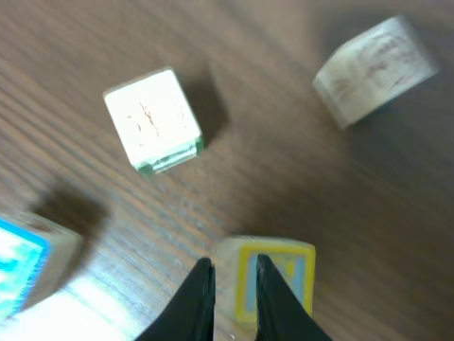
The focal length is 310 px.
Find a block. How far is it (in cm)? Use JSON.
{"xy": [147, 102], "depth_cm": 12.1}
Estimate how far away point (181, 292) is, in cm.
7.1
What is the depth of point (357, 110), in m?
0.140
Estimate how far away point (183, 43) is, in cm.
15.6
